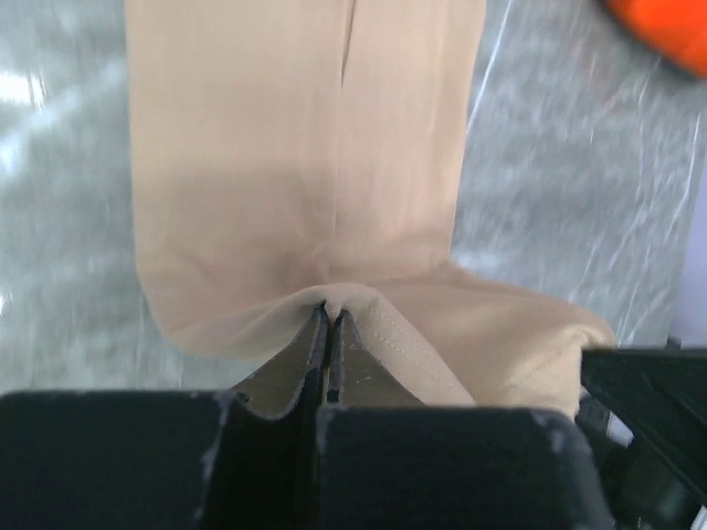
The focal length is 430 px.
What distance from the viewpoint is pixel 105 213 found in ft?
0.71

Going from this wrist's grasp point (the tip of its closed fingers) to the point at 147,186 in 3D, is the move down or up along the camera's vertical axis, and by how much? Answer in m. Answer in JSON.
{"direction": "up", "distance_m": 0.060}

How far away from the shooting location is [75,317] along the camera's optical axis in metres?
0.22

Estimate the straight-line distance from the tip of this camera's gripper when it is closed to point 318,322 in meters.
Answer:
0.02

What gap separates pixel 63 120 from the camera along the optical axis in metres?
0.20

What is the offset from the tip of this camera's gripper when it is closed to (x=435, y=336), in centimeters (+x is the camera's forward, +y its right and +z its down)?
(8.2, 5.1, 1.9)

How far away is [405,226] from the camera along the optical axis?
0.31 meters

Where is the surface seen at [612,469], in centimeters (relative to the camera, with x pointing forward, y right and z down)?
(42.2, 25.7, 19.9)

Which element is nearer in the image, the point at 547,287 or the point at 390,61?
the point at 390,61

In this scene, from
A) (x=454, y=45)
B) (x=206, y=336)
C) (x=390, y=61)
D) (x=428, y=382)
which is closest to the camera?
(x=428, y=382)

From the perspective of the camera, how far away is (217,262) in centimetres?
24.8

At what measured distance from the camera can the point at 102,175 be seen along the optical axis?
212mm

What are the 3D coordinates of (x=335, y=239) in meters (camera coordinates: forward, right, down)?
(0.284, -0.011, -0.019)

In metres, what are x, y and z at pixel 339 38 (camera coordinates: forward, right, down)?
(0.260, -0.007, -0.139)

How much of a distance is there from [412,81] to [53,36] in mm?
204

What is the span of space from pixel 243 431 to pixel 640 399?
0.678 feet

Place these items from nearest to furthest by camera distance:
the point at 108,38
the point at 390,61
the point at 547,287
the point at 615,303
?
the point at 108,38
the point at 390,61
the point at 547,287
the point at 615,303

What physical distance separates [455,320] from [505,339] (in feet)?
0.10

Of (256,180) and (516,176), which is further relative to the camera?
(516,176)

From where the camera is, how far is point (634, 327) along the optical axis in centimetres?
55.0

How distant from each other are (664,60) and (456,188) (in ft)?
1.05

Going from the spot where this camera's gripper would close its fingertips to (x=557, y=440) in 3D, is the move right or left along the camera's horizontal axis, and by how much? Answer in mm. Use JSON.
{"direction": "right", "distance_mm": 21}

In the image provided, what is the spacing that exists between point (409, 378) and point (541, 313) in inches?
3.82

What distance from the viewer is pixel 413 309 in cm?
25.3

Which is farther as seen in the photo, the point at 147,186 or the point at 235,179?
the point at 235,179

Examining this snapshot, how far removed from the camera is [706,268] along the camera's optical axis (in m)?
0.58

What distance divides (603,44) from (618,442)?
39.1cm
